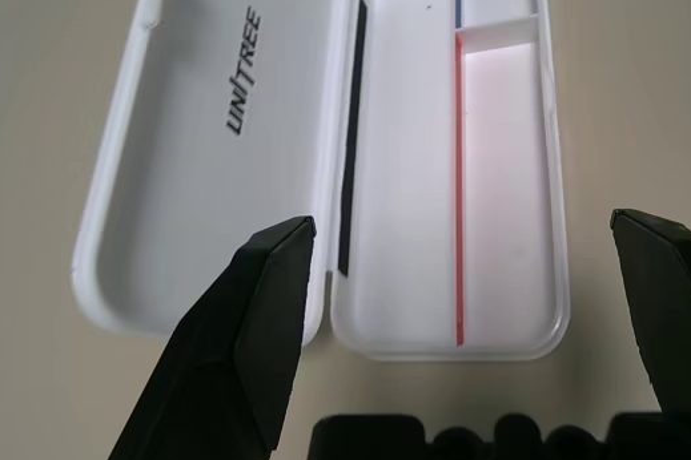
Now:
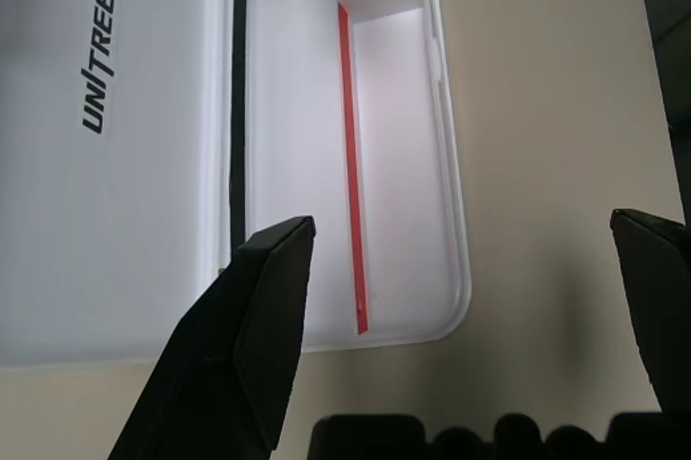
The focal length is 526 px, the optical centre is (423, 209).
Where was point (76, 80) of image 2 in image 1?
[225, 87]
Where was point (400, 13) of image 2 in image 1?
[512, 47]
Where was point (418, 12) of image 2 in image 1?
[530, 47]
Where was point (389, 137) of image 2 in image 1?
[495, 162]
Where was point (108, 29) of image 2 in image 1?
[253, 44]
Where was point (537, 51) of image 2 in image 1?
[647, 88]
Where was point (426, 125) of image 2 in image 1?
[533, 153]
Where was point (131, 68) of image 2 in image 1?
[269, 80]
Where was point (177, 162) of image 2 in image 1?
[297, 169]
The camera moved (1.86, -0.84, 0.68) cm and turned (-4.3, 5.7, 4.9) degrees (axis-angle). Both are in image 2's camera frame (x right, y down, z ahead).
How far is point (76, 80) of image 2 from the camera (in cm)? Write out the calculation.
In image 1: (225, 87)
Lens distortion: small
Without the rotation = (225, 87) rotated by (4.3, -5.7, -4.9) degrees = (146, 59)
Disparity in x = 146 − 76 = 70 px
Pixels from centre = 146 − 423 = -277 px
Depth = (focal length × move right − pixels from centre × move ahead) / disparity = (526 × 1.86 − (-277) × 0.68) / 70 = (978.36 − (-188.36)) / 70 = 1166.72 / 70 = 16.7 cm
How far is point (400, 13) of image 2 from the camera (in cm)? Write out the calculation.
In image 1: (512, 47)
Lens distortion: small
Without the rotation = (512, 47) rotated by (4.3, -5.7, -4.9) degrees = (445, 0)
Disparity in x = 445 − 400 = 45 px
Pixels from centre = 445 − 423 = 22 px
Depth = (focal length × move right − pixels from centre × move ahead) / disparity = (526 × 1.86 − 22 × 0.68) / 45 = (978.36 − 14.96) / 45 = 963.4 / 45 = 21.4 cm
